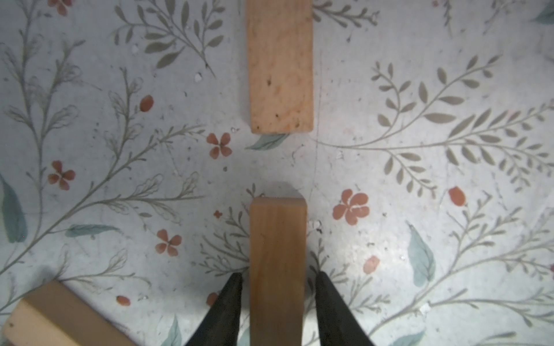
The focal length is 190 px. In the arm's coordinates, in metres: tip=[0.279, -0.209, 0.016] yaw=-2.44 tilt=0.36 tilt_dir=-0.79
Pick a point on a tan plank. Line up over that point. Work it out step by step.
Tan plank: pixel (277, 239)
Going straight down, the gripper lands at: (277, 281)
Gap right in the image ≈ 0.000 m
Gap up in the image ≈ 0.025 m
Image right, in the arm's axes = (cos(yaw), sin(yaw)) = (cos(-2.44), sin(-2.44)) = (-0.764, -0.645)
Image up, in the arm's axes = (-sin(yaw), cos(yaw)) = (0.645, -0.764)
Move = gap right · image right + gap up · image up = 0.000 · (-0.764, -0.645) + 0.025 · (0.645, -0.764) = (0.016, -0.019) m
Target = tip + move = (0.279, -0.209) + (0.016, -0.019) = (0.295, -0.228) m
Distance to move = √(0.016² + (-0.019)²) = 0.025 m
Lined up before the move (within 0.02 m)? 0.025 ≥ 0.02, so no
